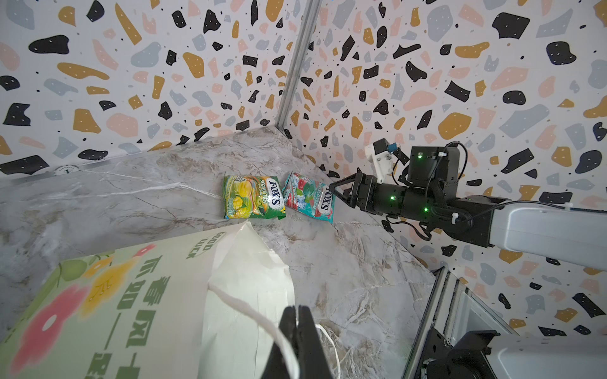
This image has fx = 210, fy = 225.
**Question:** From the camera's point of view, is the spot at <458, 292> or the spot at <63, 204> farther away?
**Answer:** spot at <458, 292>

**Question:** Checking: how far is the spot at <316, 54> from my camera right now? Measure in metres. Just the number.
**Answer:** 0.670

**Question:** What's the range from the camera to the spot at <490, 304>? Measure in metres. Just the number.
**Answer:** 0.609

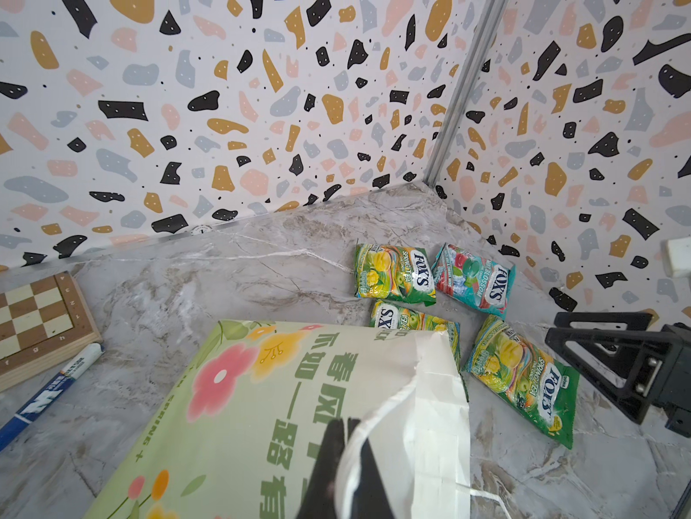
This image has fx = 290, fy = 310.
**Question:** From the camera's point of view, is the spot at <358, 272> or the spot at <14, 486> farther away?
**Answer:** spot at <358, 272>

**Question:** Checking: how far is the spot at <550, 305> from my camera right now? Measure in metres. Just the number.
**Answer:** 0.571

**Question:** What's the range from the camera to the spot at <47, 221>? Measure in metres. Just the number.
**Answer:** 0.454

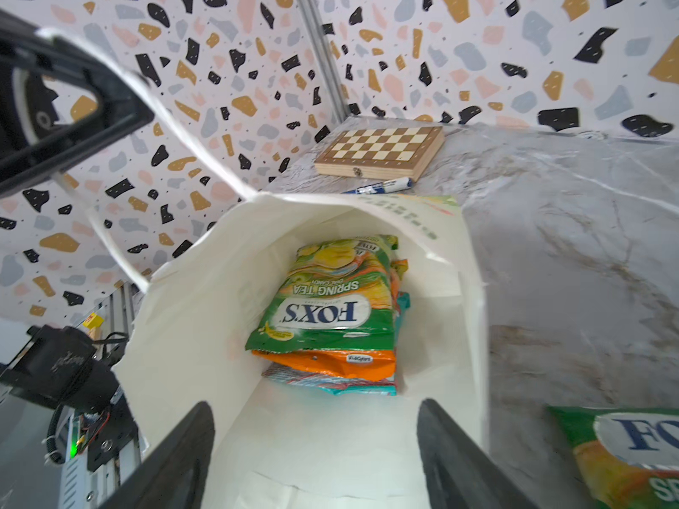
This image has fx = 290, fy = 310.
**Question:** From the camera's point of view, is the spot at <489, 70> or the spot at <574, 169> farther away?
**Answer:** spot at <489, 70>

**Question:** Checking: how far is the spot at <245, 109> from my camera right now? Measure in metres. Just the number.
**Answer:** 0.690

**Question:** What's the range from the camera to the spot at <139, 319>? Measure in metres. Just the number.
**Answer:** 0.147

